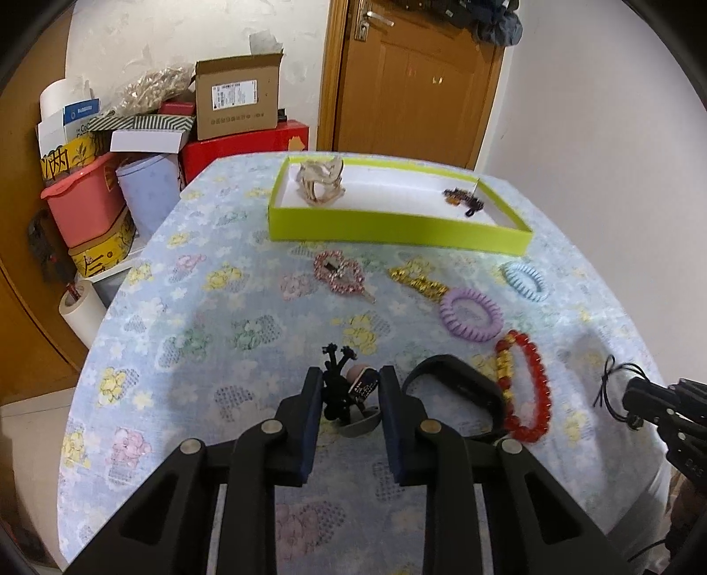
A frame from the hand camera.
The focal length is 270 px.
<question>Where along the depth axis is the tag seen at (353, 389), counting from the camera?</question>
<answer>About 11.6 centimetres.</answer>
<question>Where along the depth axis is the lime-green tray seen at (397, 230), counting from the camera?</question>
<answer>About 23.7 centimetres.</answer>
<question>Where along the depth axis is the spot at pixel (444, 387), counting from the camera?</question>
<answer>About 15.1 centimetres.</answer>
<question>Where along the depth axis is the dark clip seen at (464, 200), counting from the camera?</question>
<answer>About 32.9 centimetres.</answer>
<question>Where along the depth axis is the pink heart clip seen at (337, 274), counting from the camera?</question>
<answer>About 20.6 centimetres.</answer>
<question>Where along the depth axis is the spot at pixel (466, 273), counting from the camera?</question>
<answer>About 23.0 centimetres.</answer>
